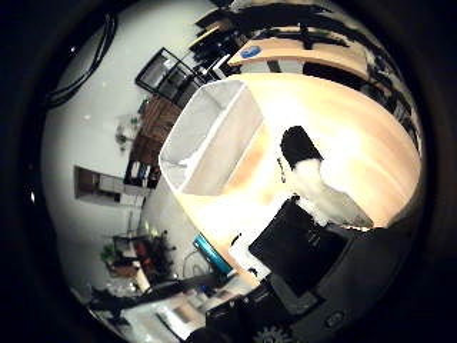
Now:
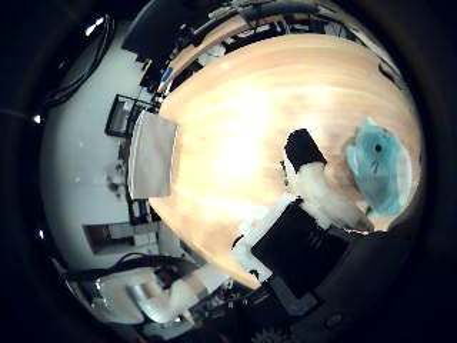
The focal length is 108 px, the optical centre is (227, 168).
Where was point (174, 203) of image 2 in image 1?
[223, 209]
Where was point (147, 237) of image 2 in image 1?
[134, 200]
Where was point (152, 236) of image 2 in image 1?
[139, 200]
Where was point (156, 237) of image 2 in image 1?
[142, 203]
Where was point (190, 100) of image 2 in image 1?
[290, 103]
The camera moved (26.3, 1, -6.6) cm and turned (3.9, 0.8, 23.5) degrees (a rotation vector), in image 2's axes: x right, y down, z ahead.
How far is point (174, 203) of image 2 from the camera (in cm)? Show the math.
Match in image 1: (223, 209)
Lens distortion: too large to triangulate
Depth ≈ 41.1 cm
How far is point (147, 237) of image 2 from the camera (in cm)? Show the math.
Match in image 1: (134, 200)
Lens distortion: too large to triangulate
Depth ≈ 230.1 cm
